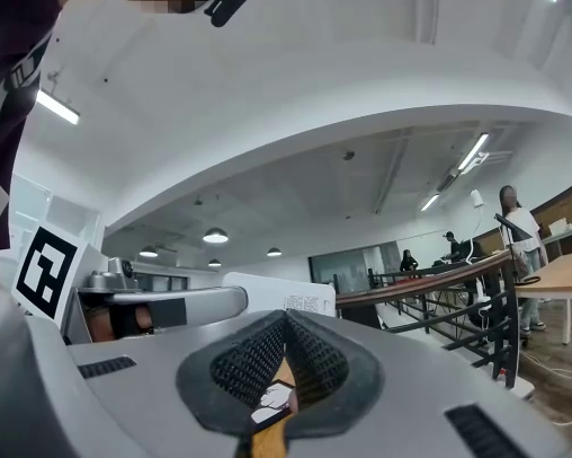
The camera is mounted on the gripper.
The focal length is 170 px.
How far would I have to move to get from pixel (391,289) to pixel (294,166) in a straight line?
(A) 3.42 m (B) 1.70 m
(A)
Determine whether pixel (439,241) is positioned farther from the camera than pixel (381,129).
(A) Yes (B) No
(A)
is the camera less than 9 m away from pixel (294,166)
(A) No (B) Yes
(B)
